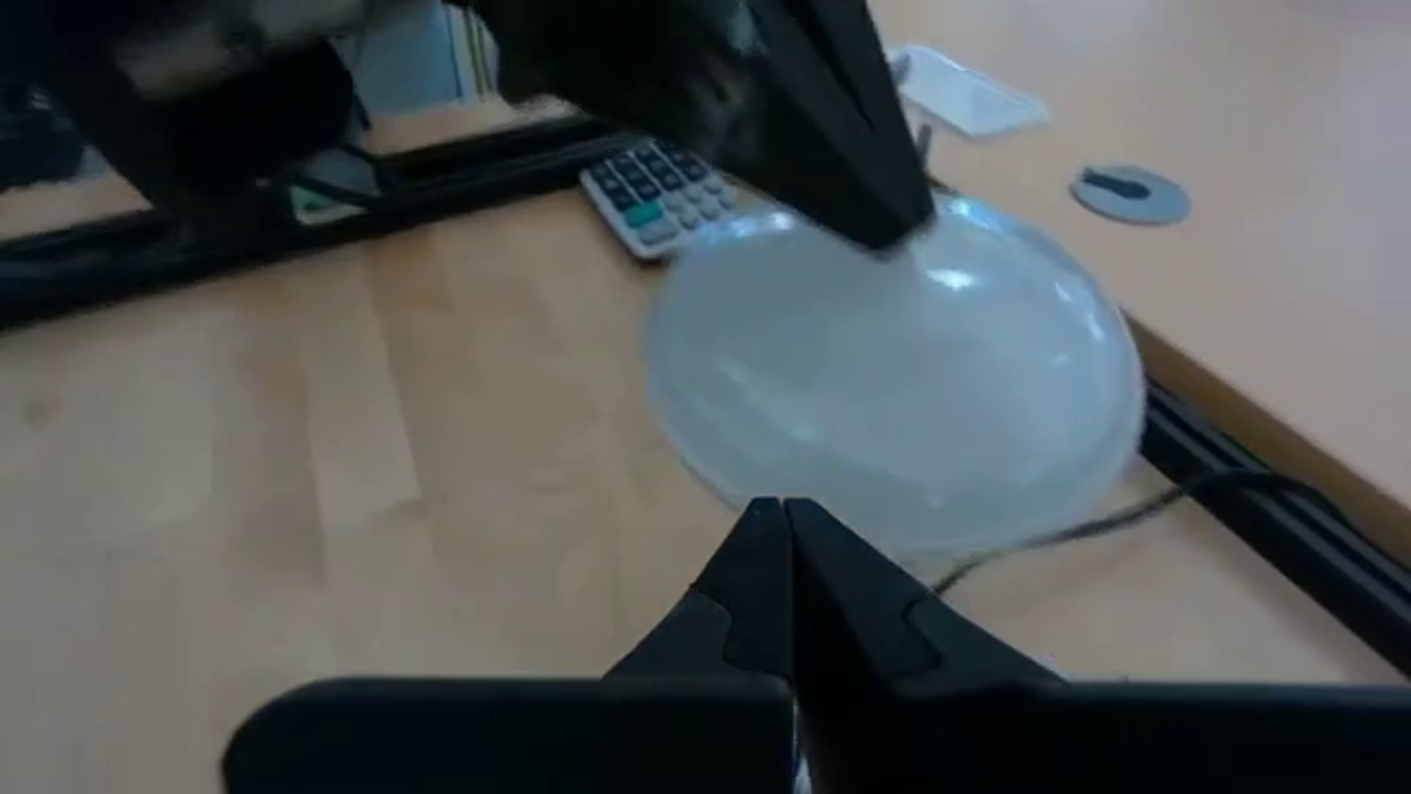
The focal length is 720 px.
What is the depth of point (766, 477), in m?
0.126
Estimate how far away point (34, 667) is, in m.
0.266
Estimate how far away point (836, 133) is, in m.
0.121
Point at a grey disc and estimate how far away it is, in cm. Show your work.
Location: (1129, 195)
Edge pixels: (1080, 178), (1186, 213)
Size in the image = √((1186 - 1080)² + (213 - 178)²) = 112 px
Real size ≈ 7.1 cm
Depth = focal length × real size / size in the image = 720 × 7.1 / 112 = 45.6 cm
